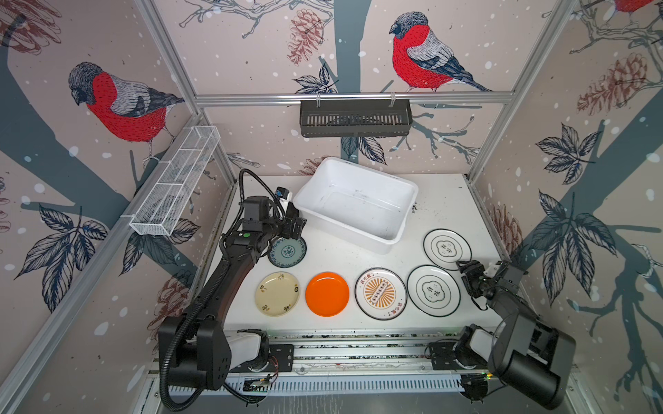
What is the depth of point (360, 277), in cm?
89.4
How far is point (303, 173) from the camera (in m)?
1.26
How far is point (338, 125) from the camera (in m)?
1.07
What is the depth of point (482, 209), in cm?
117.0
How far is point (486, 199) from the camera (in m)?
1.16
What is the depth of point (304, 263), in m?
0.95
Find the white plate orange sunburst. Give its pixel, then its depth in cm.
(380, 292), 86.9 cm
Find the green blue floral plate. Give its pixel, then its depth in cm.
(283, 253), 97.5 cm
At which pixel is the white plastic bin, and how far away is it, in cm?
(365, 206), 112.8 cm
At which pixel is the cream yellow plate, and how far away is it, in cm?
(278, 292), 87.6 cm
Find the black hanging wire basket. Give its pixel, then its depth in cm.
(344, 118), 107.1 cm
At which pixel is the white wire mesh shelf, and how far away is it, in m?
(183, 162), 0.854 m
